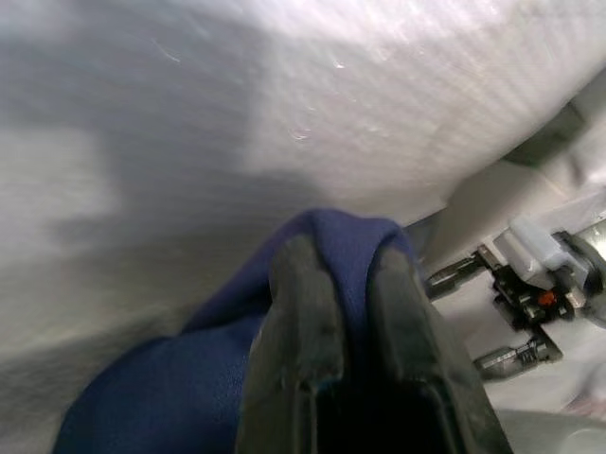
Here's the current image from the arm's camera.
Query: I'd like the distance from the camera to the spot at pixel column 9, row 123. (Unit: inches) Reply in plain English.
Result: Seen from the camera, the spot at pixel column 9, row 123 lies at a depth of 3.2 in.
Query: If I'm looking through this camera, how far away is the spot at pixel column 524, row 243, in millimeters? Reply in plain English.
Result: Along the camera's viewing axis, the spot at pixel column 524, row 243 is 228 mm out.
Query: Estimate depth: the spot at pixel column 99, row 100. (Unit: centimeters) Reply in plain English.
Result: The distance between the lens and the spot at pixel column 99, row 100 is 9.0 cm.
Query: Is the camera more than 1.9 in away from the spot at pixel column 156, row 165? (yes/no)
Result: Yes
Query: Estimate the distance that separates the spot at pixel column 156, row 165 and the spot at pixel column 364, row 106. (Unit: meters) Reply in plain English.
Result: The spot at pixel column 364, row 106 lies at a distance from the spot at pixel column 156, row 165 of about 0.079 m.
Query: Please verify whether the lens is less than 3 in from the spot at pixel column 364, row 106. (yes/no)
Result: No
